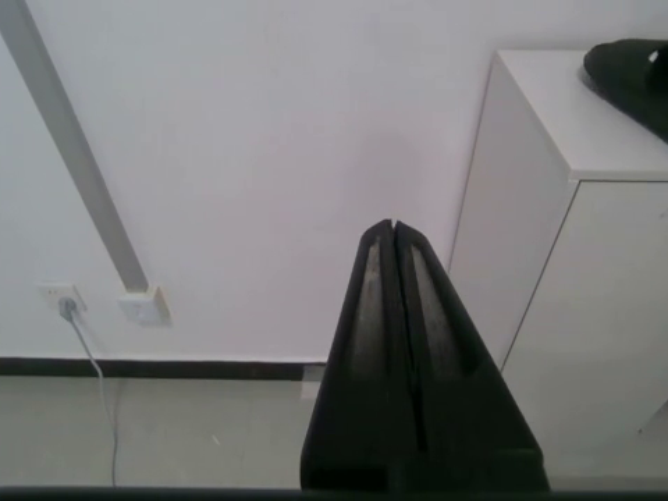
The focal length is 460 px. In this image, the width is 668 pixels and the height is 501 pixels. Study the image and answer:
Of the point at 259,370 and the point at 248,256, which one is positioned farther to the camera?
the point at 259,370

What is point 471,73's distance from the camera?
1.842 feet

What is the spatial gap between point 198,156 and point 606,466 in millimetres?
832

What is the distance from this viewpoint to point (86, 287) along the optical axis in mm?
860

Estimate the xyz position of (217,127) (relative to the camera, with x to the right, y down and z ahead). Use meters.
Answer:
(-0.156, -0.165, 0.625)

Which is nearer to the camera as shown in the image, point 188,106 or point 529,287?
point 529,287

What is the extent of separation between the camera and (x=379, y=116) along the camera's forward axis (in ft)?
1.99

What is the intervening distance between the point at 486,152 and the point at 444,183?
10.9cm

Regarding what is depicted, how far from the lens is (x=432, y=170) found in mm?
658

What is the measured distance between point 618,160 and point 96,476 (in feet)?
3.38

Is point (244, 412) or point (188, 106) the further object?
point (244, 412)

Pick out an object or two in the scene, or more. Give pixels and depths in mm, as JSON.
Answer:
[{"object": "cabinet", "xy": [636, 265], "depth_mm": 390}]

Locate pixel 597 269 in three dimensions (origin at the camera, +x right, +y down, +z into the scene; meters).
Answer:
(0.234, 0.017, 0.395)

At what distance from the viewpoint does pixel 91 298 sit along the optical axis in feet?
2.89

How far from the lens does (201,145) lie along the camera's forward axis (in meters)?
0.64

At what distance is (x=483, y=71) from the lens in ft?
1.83

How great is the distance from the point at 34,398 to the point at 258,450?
519mm

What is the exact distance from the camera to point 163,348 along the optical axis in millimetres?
985
